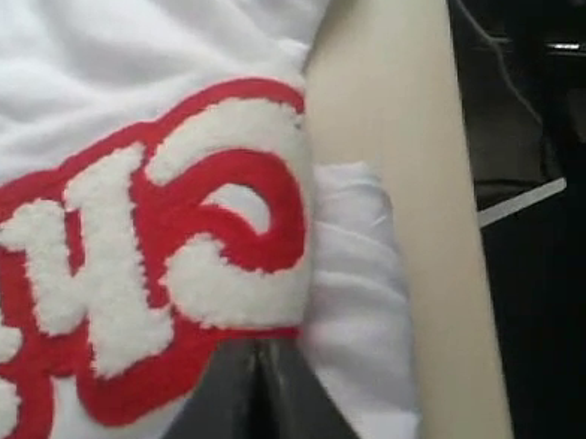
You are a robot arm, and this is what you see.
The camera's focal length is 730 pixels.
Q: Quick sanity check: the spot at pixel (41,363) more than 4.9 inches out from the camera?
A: yes
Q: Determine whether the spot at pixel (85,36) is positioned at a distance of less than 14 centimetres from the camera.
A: no
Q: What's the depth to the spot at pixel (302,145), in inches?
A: 8.7 inches from the camera.
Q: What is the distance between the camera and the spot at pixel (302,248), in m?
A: 0.203 metres, roughly.
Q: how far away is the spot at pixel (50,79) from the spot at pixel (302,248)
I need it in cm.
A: It's about 11.3 centimetres.
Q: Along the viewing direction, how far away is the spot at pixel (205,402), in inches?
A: The depth is 3.7 inches.
